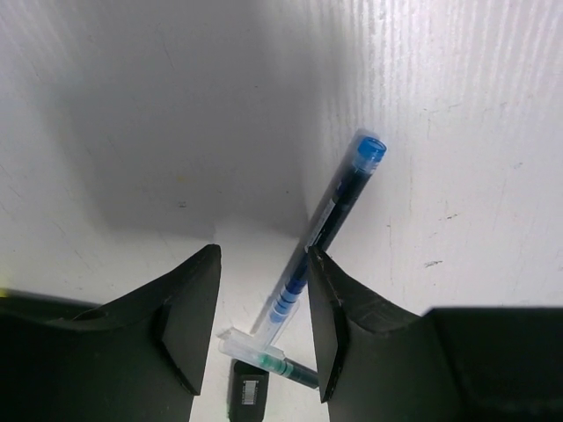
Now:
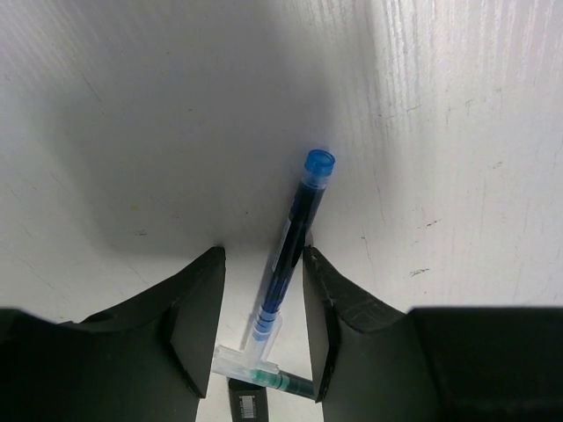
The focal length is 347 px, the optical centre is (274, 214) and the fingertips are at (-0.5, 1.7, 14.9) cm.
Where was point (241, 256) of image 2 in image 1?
[268, 237]
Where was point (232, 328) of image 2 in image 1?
[248, 310]
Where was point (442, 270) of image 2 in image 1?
[454, 263]
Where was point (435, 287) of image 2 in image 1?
[445, 280]
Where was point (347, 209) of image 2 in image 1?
[380, 197]
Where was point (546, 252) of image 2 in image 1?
[547, 252]
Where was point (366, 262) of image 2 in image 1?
[387, 250]
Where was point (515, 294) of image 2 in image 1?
[514, 290]
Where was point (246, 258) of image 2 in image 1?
[274, 238]
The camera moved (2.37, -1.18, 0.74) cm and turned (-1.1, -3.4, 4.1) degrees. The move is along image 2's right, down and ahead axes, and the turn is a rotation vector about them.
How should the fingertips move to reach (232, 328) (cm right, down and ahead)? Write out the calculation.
In image 1: (248, 310)
Lens distortion: small
Corrected for the turn = (248, 310) rotated by (1.1, 3.4, -4.1) degrees = (275, 304)
Shift in x = 275 - 232 = 43 px
Pixels from centre = 275 - 274 = 1 px
Depth = (focal length * move right - pixels from centre * move ahead) / shift = (347 * 2.37 - 1 * 0.74) / 43 = (822.39 - 0.74) / 43 = 821.65 / 43 = 19.1 cm
Right of the camera = (x - centre x) * depth / focal length = (232 - 274) * 19.1 / 347 = -2.3 cm
Down from the camera = (y - centre y) * depth / focal length = (328 - 214) * 19.1 / 347 = 6.3 cm
From the fingertips = (right, down, depth) - fingertips = (-2.3, 6.3, 19.1) - (-0.5, 1.7, 14.9) = (-1.8, 4.6, 4.2) cm
Between the fingers? no
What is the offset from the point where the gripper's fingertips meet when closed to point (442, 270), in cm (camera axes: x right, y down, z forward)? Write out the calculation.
In image 1: (454, 263)
Lens distortion: small
Corrected for the turn = (454, 263) rotated by (1.1, 3.4, -4.1) degrees = (483, 244)
Shift in x = 483 - 442 = 41 px
Pixels from centre = 483 - 274 = 209 px
Depth = (focal length * move right - pixels from centre * move ahead) / shift = (347 * 2.37 - 209 * 0.74) / 41 = (822.39 - 154.66) / 41 = 667.73 / 41 = 16.3 cm
Right of the camera = (x - centre x) * depth / focal length = (442 - 274) * 16.3 / 347 = 7.9 cm
Down from the camera = (y - centre y) * depth / focal length = (270 - 214) * 16.3 / 347 = 2.6 cm
From the fingertips = (right, down, depth) - fingertips = (7.9, 2.6, 16.3) - (-0.5, 1.7, 14.9) = (8.4, 0.9, 1.4) cm
Between the fingers? no
